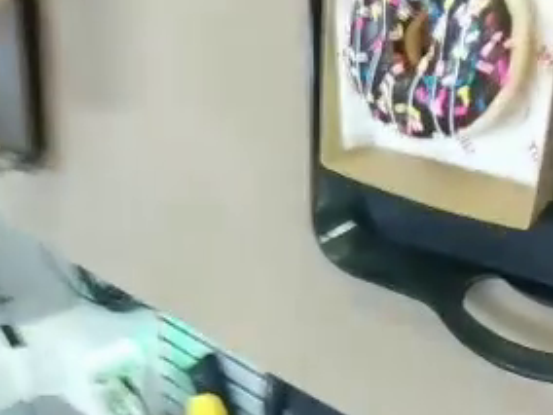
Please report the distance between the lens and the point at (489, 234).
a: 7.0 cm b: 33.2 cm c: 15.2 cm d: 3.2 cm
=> b
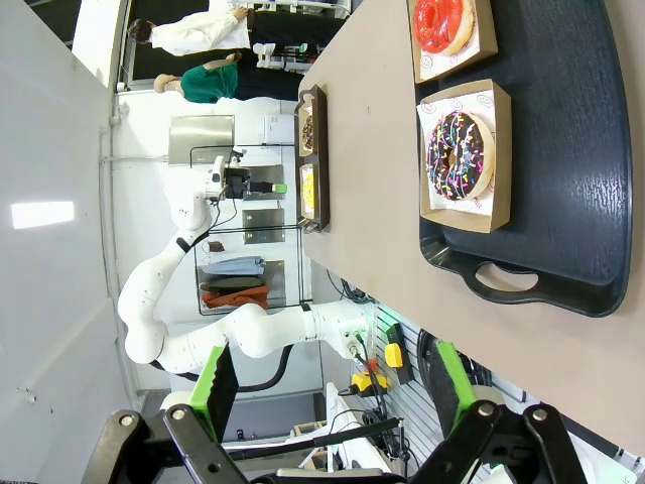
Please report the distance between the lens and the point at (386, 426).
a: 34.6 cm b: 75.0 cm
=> b
